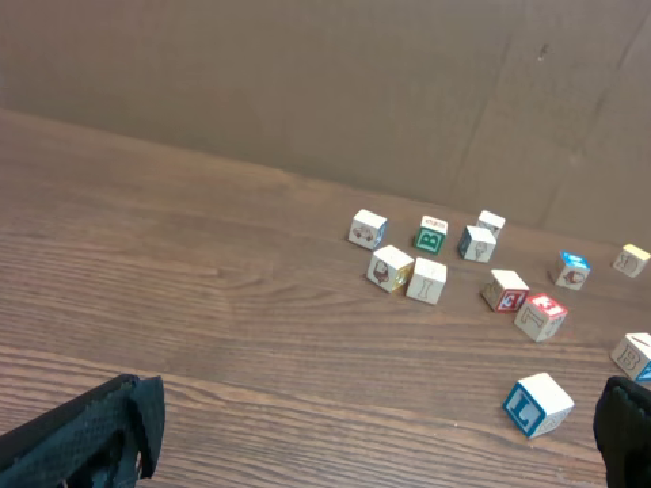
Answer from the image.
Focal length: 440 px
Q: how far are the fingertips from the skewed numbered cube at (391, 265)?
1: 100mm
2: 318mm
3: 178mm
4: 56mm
2
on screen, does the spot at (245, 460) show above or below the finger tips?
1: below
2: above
1
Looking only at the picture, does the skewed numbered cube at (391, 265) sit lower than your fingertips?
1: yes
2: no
2
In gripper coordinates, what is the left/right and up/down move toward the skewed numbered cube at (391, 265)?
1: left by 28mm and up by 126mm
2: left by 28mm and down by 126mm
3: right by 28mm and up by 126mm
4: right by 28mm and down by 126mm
4
